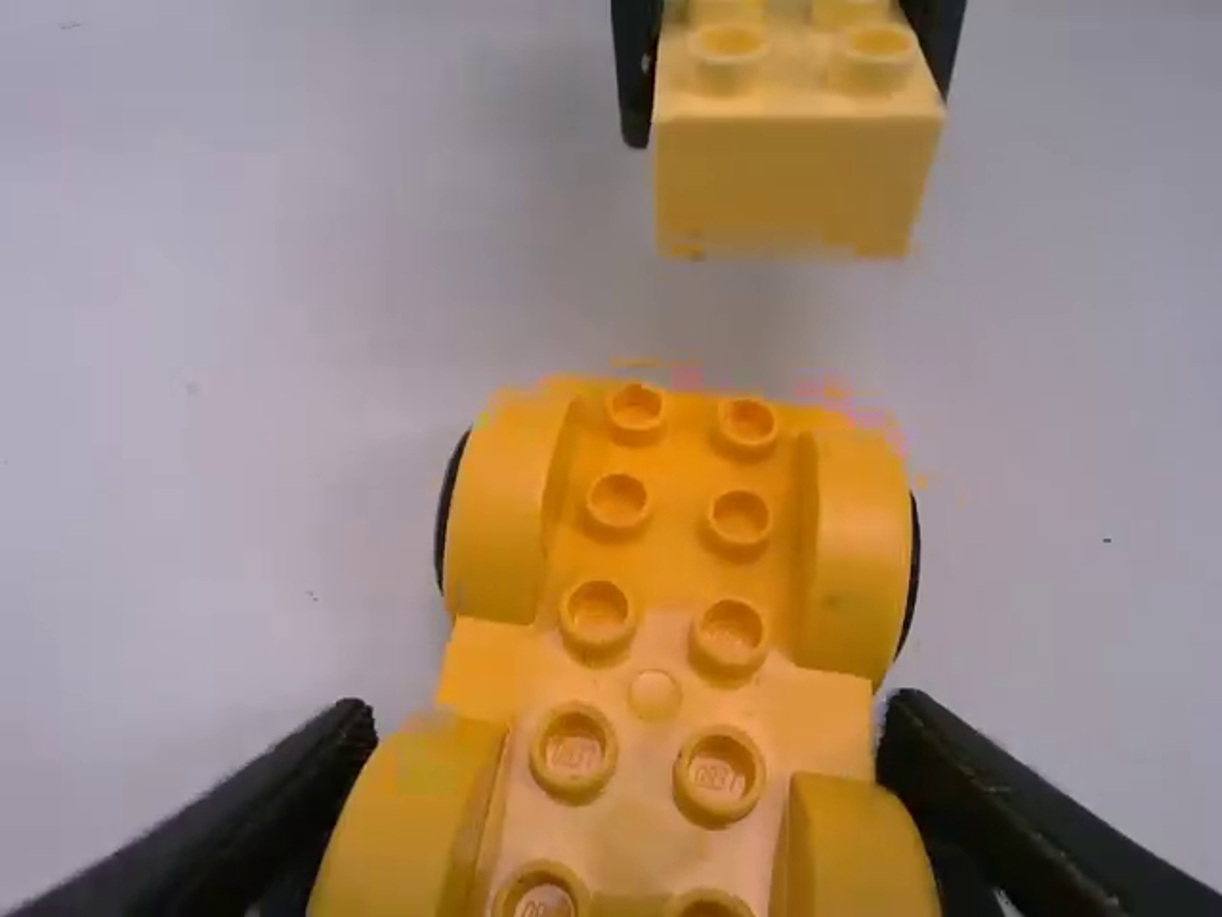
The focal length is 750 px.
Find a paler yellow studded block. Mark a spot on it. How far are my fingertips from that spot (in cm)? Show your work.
Where the fingertips would meet: at (631, 736), depth ~ 9.5 cm
Paler yellow studded block: at (799, 109), depth ~ 8.5 cm
Ahead = object depth - fingertip depth = 8.5 - 9.5 = -1.0 cm
Right of the fingertips ~ 1.9 cm
Down from the fingertips ~ -7.5 cm
Total distance = sqrt(ahead**2 + right**2 + down**2) = sqrt((-1.0)**2 + 1.9**2 + (-7.5)**2) = 7.8 cm
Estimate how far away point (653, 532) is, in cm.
9.5
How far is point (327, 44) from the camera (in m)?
0.217
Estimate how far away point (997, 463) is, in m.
0.135
